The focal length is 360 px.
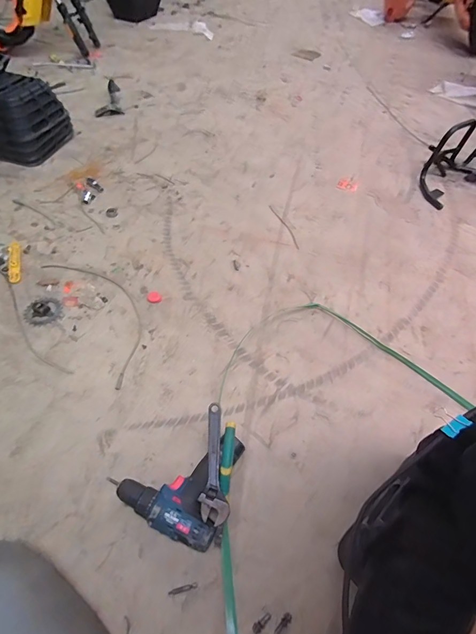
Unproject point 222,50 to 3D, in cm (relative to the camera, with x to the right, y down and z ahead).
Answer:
(-8.5, -148.9, 201.1)

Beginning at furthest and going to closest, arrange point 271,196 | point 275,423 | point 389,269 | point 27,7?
point 27,7
point 271,196
point 389,269
point 275,423

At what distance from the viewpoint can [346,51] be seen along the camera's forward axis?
215.4 centimetres

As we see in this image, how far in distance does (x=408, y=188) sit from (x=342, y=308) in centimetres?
66.9

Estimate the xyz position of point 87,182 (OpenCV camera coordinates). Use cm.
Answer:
(-49.1, -43.8, 117.3)

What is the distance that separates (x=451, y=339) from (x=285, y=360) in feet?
1.409

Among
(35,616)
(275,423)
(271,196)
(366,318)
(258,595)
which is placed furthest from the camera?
(271,196)

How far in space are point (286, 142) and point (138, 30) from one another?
1.432 m

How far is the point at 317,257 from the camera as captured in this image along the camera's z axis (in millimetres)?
1041

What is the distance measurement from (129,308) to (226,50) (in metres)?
1.860

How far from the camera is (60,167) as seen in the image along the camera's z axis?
123.3 cm

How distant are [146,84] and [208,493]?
1.774 metres

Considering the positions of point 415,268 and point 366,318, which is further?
point 415,268

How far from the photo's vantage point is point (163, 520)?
1.943ft

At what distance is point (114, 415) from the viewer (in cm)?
73.8

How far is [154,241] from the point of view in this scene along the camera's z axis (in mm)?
1051

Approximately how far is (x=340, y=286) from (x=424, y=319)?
0.750 feet

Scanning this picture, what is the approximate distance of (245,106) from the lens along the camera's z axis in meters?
1.599

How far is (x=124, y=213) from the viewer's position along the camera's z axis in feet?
3.636

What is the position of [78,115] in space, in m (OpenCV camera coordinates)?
(-0.641, -0.810, 1.445)

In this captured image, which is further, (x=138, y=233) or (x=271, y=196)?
(x=271, y=196)

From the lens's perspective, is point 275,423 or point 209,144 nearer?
point 275,423

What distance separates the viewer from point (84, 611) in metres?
0.540
